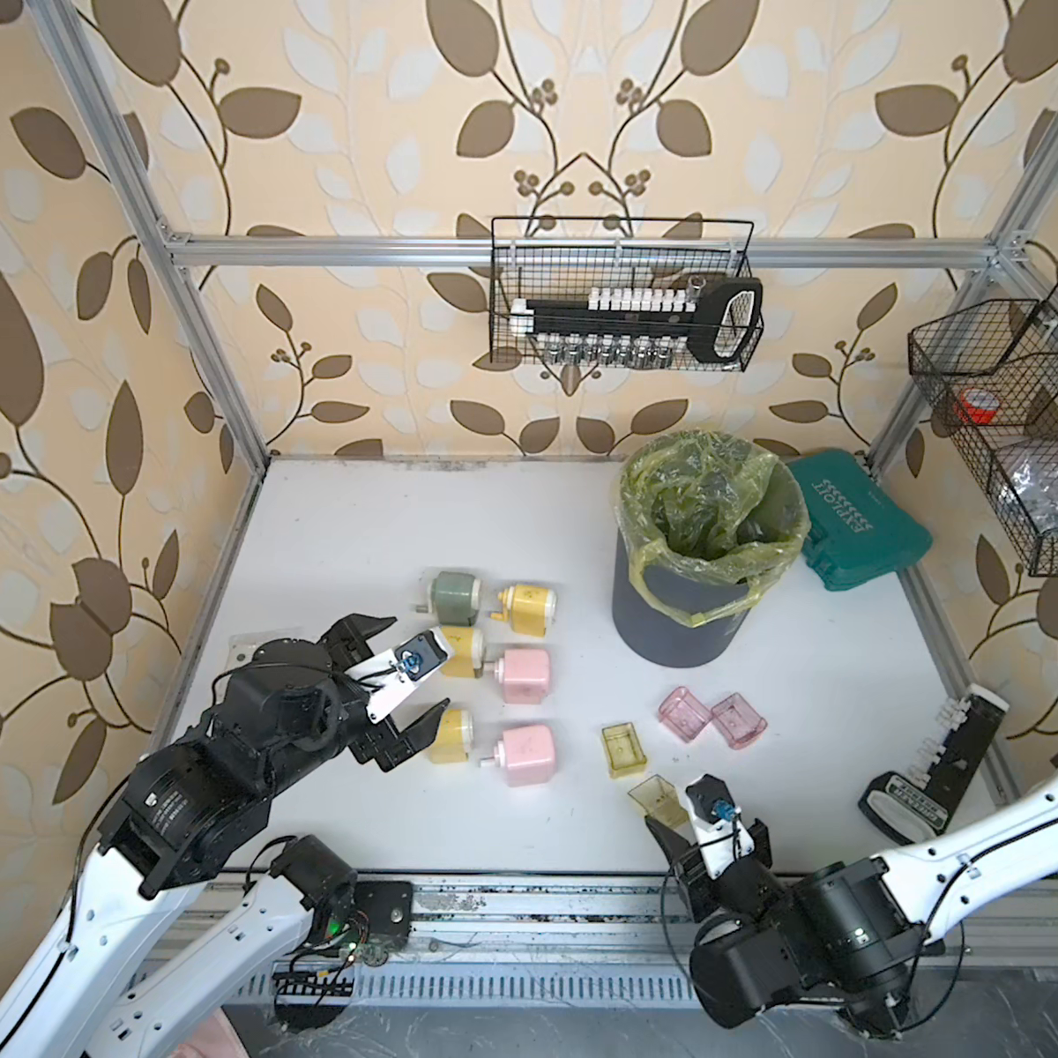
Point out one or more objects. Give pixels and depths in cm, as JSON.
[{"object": "pink transparent shavings tray", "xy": [680, 709], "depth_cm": 91.4}, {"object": "green plastic tool case", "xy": [861, 531], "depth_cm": 105.6}, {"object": "grey trash bin", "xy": [666, 638], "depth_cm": 98.1}, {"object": "socket set holder black", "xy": [712, 321], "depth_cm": 84.8}, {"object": "clear plastic bag", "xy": [1042, 481], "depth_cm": 73.7}, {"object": "green plastic bin liner", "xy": [706, 518], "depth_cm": 90.5}]
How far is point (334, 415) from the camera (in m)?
1.186
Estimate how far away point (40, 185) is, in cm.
73.4
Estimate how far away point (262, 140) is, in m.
0.837
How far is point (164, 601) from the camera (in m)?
0.968
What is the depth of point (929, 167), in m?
0.856
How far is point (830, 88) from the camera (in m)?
0.788
